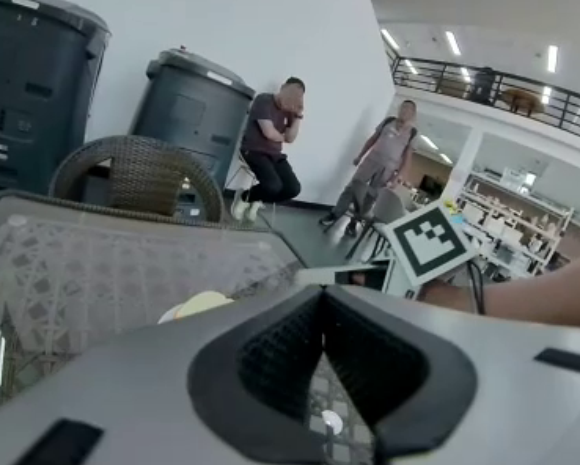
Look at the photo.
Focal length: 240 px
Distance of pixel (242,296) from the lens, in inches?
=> 16
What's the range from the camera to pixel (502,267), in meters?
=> 2.91
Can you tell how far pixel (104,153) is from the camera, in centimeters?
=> 67
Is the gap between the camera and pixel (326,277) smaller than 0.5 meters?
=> yes
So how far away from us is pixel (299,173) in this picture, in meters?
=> 2.68
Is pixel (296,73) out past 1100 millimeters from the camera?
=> yes
